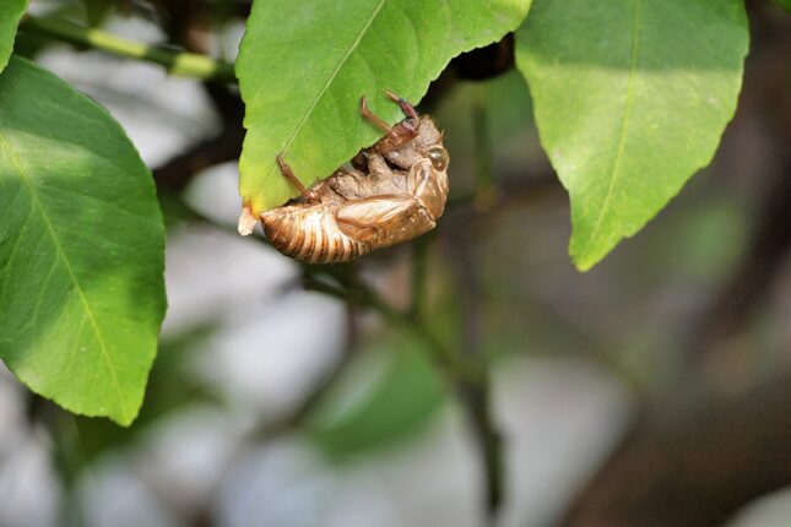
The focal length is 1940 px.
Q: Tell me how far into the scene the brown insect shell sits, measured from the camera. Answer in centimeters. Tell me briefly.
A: It's 27.8 cm away.
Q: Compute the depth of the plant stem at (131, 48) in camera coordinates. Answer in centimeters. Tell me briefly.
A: 28.1 cm from the camera.
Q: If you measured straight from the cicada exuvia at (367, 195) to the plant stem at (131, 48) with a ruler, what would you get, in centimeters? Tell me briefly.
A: ~4.1 cm
